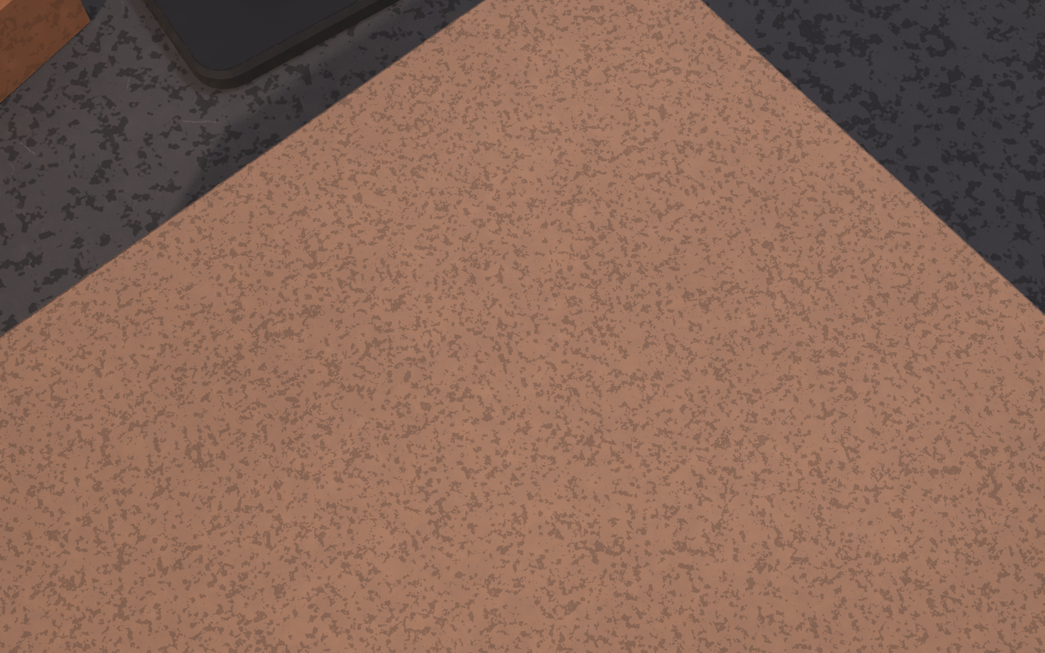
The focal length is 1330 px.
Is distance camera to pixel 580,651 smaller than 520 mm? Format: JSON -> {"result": true}
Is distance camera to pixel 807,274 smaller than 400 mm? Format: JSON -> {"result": true}
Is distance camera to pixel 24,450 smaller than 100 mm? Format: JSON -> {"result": false}
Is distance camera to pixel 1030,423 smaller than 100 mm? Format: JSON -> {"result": false}
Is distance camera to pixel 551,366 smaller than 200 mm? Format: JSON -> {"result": false}
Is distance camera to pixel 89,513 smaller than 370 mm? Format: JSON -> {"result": true}
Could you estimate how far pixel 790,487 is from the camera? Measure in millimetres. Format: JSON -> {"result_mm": 251}
